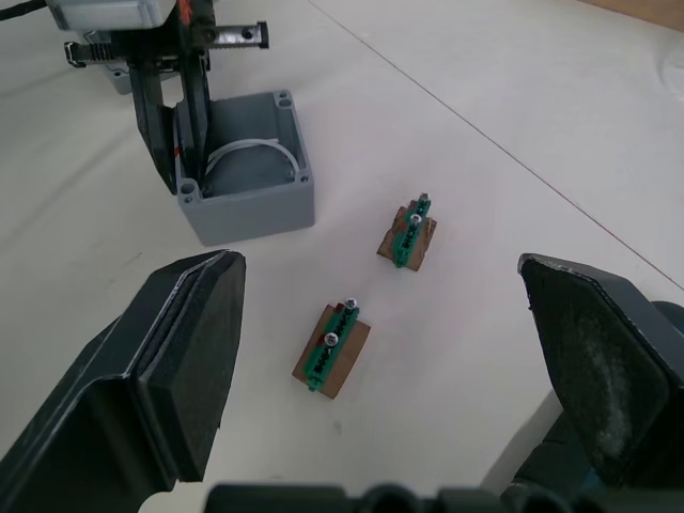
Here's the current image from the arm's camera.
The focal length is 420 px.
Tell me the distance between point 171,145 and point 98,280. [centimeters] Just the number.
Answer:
8.1
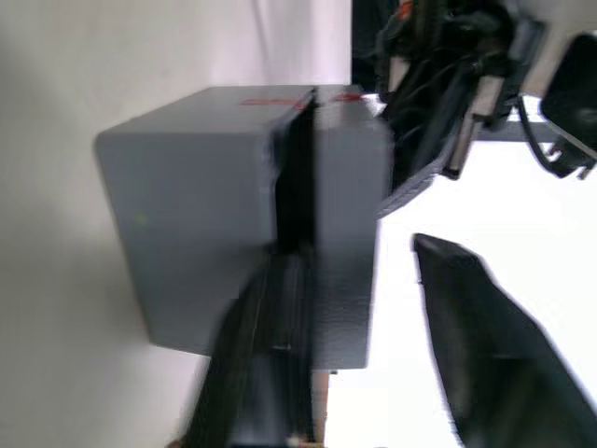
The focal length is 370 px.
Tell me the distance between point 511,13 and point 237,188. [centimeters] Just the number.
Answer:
11.9
